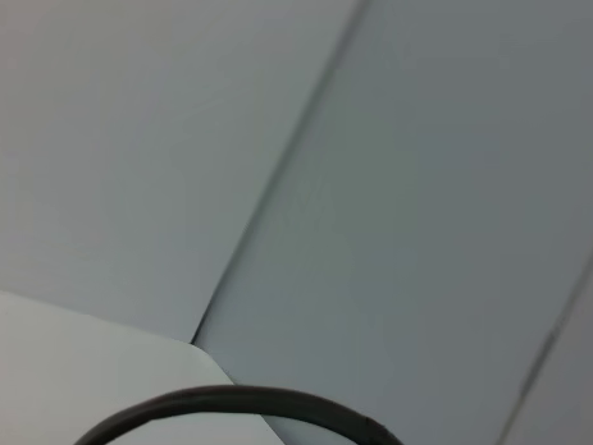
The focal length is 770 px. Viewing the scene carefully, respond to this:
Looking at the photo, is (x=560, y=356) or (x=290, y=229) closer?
(x=560, y=356)

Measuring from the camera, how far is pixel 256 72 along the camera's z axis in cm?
77.7

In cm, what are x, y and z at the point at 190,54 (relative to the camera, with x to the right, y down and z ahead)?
(-10.2, -16.2, 73.8)

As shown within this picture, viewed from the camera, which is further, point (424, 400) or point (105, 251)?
point (105, 251)

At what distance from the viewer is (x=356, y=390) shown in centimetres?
64.9

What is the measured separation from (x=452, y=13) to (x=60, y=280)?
1.461 feet

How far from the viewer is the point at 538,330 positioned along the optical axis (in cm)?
53.5

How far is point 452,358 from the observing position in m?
0.583

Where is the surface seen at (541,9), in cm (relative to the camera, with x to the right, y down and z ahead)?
(18.9, -16.6, 61.3)

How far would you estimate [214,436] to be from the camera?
2.078 feet

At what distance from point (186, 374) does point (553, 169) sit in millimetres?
390

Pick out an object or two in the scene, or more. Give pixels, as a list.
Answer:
- black cable (228,405)

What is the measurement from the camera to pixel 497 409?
0.542m

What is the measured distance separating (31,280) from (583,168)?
1.645 feet

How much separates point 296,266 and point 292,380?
0.110 meters

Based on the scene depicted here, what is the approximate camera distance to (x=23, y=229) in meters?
0.721

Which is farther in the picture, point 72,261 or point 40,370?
point 72,261

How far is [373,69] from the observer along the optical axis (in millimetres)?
752
